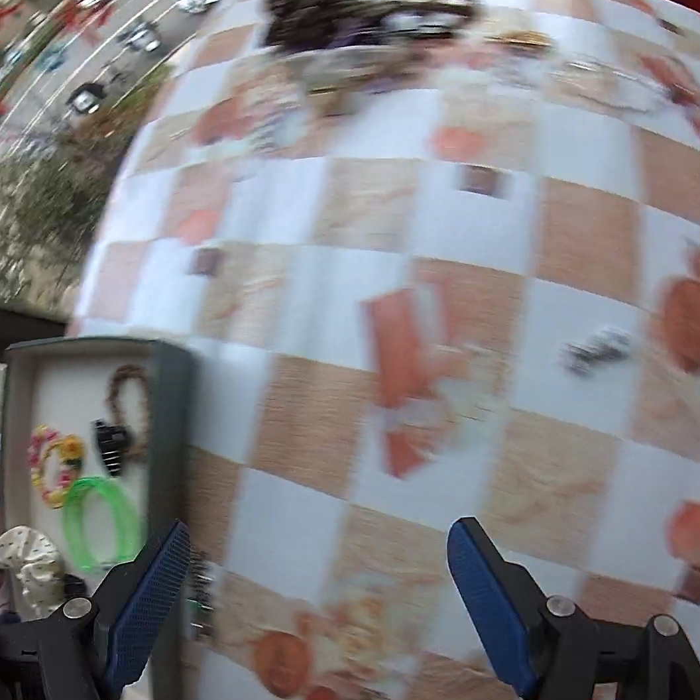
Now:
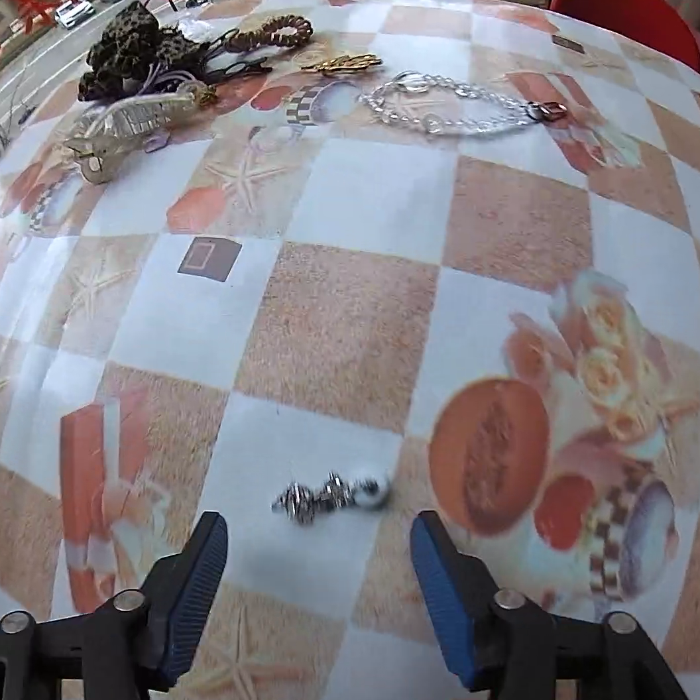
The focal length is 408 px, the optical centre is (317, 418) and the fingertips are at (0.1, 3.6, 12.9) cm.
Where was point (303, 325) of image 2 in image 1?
[566, 234]
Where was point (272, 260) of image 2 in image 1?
[533, 188]
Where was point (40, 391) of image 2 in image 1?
[324, 284]
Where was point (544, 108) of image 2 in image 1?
[674, 90]
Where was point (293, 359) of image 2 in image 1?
[566, 256]
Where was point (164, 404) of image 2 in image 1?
[475, 286]
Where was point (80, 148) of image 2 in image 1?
[317, 82]
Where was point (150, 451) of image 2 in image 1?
[467, 321]
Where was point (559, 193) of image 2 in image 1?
[697, 158]
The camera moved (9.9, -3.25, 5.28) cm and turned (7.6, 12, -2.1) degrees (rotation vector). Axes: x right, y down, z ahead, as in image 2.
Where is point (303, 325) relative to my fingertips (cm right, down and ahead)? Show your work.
Match in image 1: (566, 234)
Lens distortion: too large to triangulate
Estimated depth ≈ 14.7 cm
Right of the camera = (x - centre x) * depth / focal length = (303 - 317) * 14.7 / 408 = -0.5 cm
Down from the camera = (y - centre y) * depth / focal length = (325 - 418) * 14.7 / 408 = -3.4 cm
Offset = (right, down, depth) - fingertips = (-0.5, -3.4, 14.7) - (0.1, 3.6, 12.9) = (-0.6, -7.0, 1.8) cm
Would closing now pinch that exact spot? no
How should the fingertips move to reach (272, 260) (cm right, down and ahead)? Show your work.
Match in image 1: (533, 188)
Lens distortion: too large to triangulate
Estimated depth ≈ 15.5 cm
Right of the camera ≈ -1.8 cm
Down from the camera ≈ -6.4 cm
Offset = (right, down, depth) - fingertips = (-1.8, -6.4, 15.5) - (0.1, 3.6, 12.9) = (-1.9, -10.0, 2.6) cm
Would closing now pinch that exact spot? no
